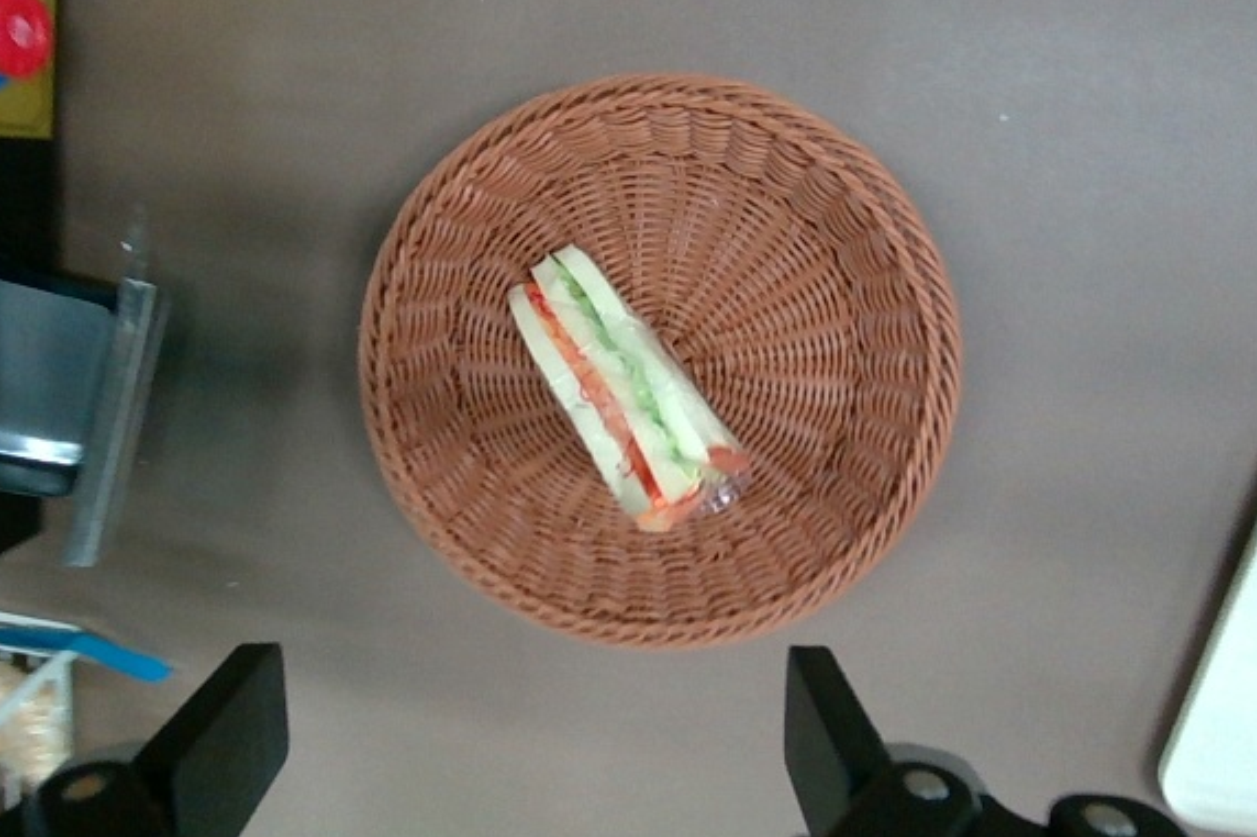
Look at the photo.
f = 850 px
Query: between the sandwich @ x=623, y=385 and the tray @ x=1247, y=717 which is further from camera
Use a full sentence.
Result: Between the sandwich @ x=623, y=385 and the tray @ x=1247, y=717, the one lying at greater depth is the tray.
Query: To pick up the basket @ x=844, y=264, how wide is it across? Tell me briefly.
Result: The width of the basket @ x=844, y=264 is 29 cm.
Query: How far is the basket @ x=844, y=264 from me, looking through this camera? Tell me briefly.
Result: The basket @ x=844, y=264 sits 43 cm from the camera.
